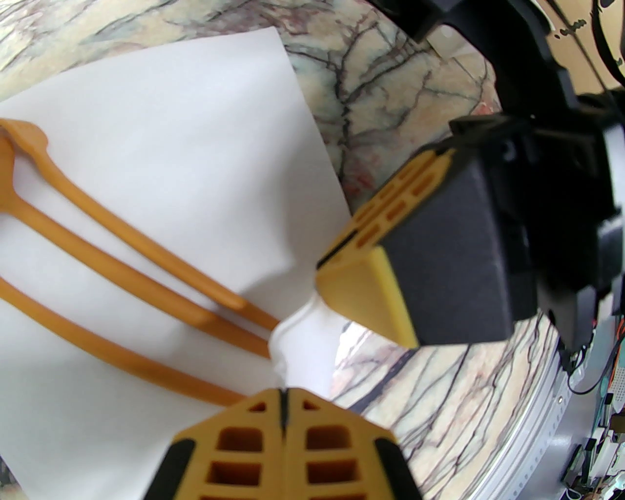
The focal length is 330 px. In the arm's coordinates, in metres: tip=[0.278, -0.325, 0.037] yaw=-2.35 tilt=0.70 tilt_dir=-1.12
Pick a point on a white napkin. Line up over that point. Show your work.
White napkin: at (196, 139)
Where the gripper would land: (246, 372)
Gap right in the image ≈ -0.021 m
Gap up in the image ≈ 0.091 m
Image right, in the arm's axes = (cos(yaw), sin(yaw)) = (cos(-2.35), sin(-2.35)) = (-0.703, -0.711)
Image up, in the arm's axes = (-sin(yaw), cos(yaw)) = (0.711, -0.703)
Move = gap right × image right + gap up × image up = -0.021 × (-0.703, -0.711) + 0.091 × (0.711, -0.703) = (0.079, -0.049) m
New position = tip + move = (0.278, -0.325) + (0.079, -0.049) = (0.357, -0.374) m
Distance to move = √(0.079² + (-0.049)²) = 0.093 m
Lined up already (within 0.02 m)? 0.093 ≥ 0.02, so no
